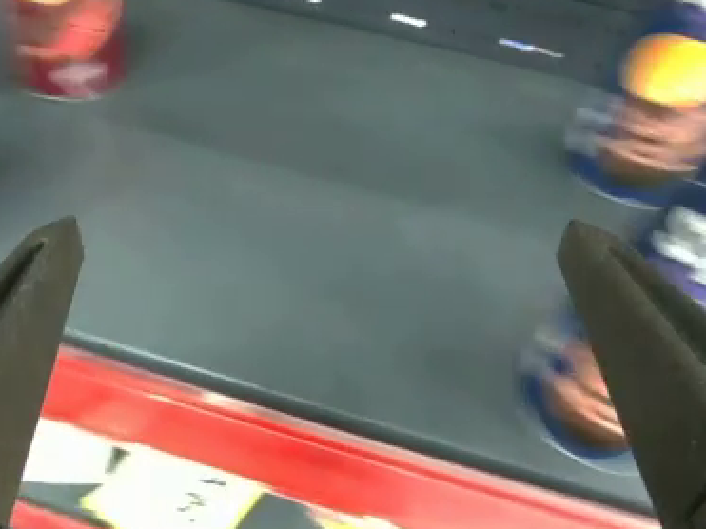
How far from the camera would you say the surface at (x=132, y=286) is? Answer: 284 mm
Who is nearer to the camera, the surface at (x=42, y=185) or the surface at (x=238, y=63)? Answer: the surface at (x=42, y=185)
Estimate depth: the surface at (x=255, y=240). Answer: 314 mm
